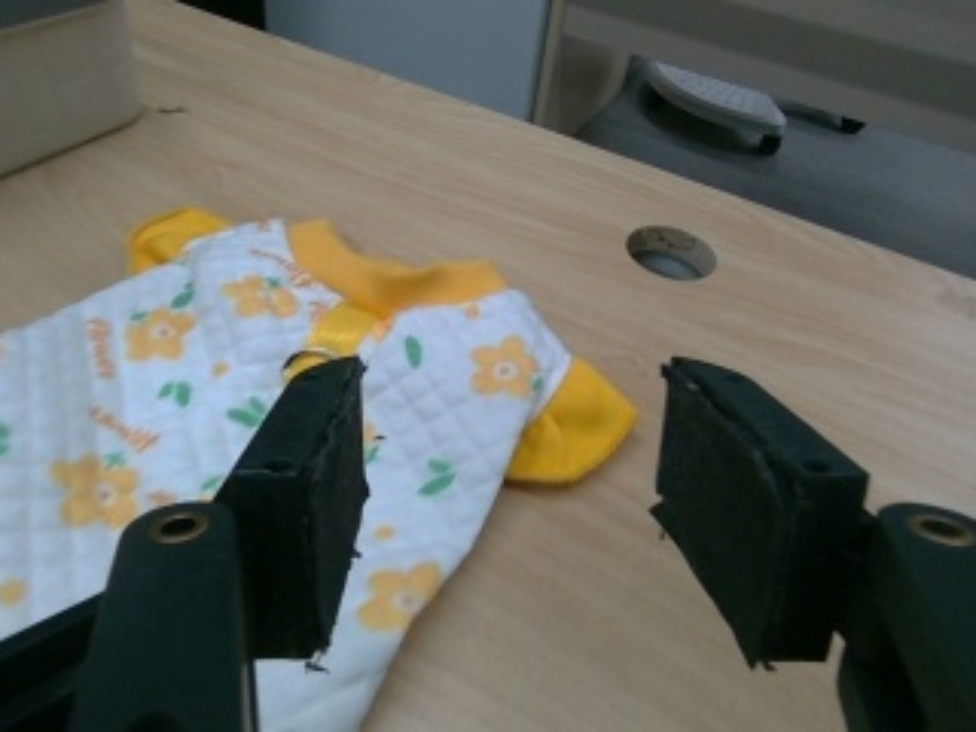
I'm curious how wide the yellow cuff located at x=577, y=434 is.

Just about 1.1 inches.

